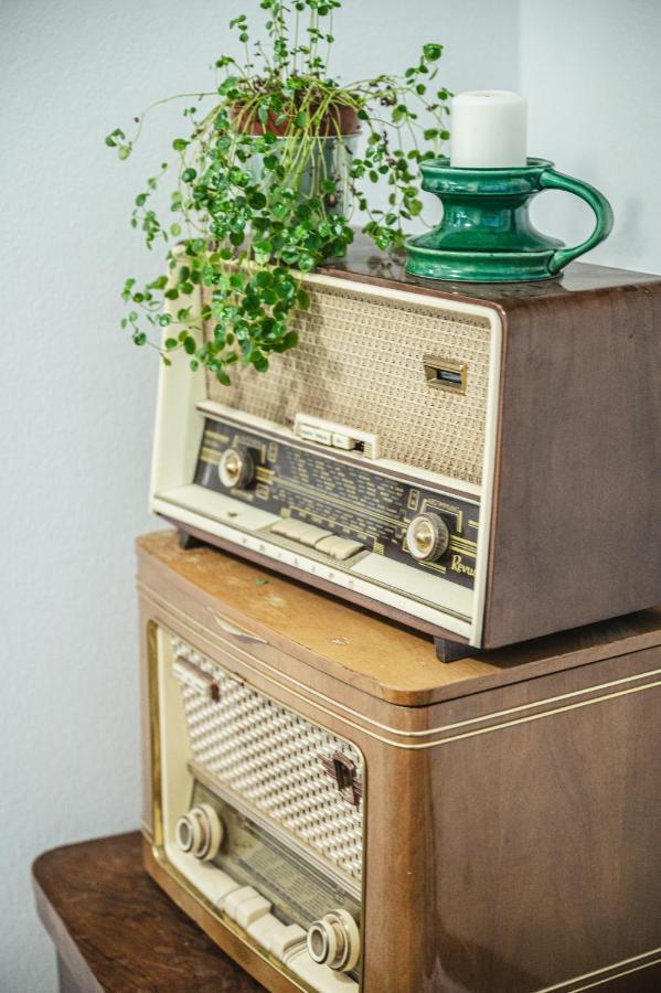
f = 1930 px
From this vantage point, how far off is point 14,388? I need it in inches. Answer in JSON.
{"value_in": 69.1}
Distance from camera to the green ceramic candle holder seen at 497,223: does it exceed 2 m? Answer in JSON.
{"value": false}
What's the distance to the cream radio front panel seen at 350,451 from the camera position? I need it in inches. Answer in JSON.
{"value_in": 59.1}
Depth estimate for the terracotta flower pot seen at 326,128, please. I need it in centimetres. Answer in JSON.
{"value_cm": 151.8}
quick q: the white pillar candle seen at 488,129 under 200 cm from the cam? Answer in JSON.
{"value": true}
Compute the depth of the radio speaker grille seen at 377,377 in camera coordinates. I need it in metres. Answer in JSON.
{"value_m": 1.471}
